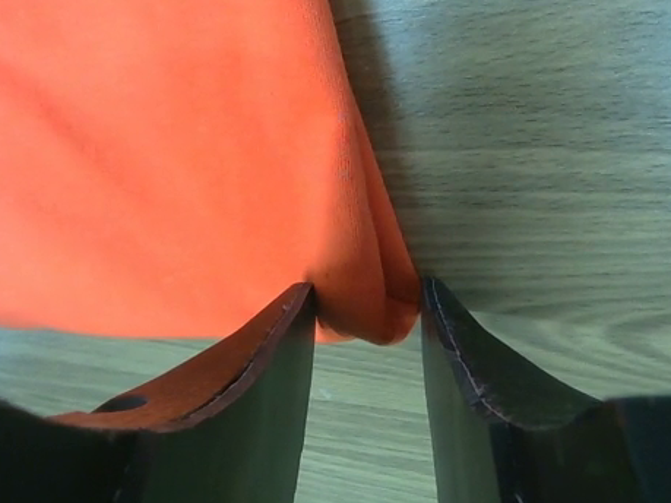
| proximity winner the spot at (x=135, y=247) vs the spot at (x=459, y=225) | The spot at (x=459, y=225). |
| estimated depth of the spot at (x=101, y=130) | 14.5 cm. |
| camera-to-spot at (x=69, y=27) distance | 12.9 cm. |
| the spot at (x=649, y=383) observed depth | 14.2 cm. |
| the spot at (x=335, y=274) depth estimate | 14.1 cm. |
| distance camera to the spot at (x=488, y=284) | 14.1 cm. |
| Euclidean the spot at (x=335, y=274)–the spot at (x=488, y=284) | 3.8 cm. |
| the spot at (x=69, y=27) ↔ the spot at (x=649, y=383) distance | 16.2 cm. |
